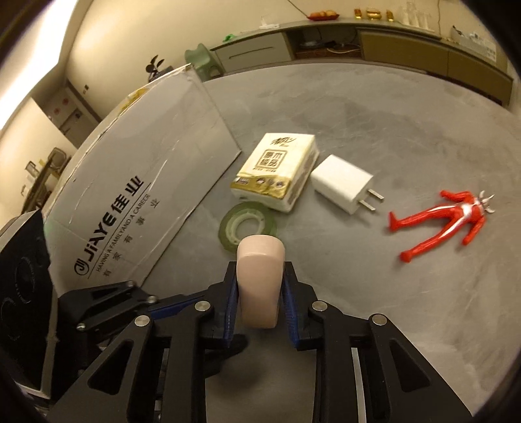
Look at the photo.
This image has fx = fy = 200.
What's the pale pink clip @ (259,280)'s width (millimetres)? ~23 millimetres
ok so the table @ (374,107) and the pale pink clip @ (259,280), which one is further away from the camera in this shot the table
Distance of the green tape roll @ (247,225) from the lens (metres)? ~0.173 metres
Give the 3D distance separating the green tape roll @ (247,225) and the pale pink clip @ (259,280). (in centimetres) ~7.9 centimetres
